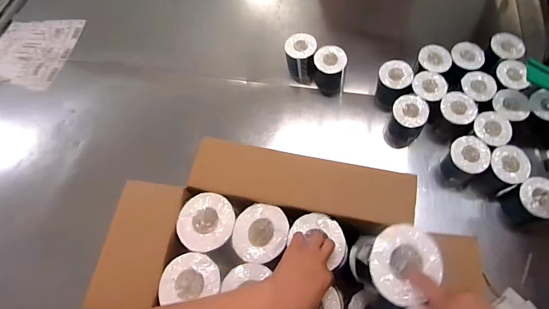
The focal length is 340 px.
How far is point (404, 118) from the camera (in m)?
0.934
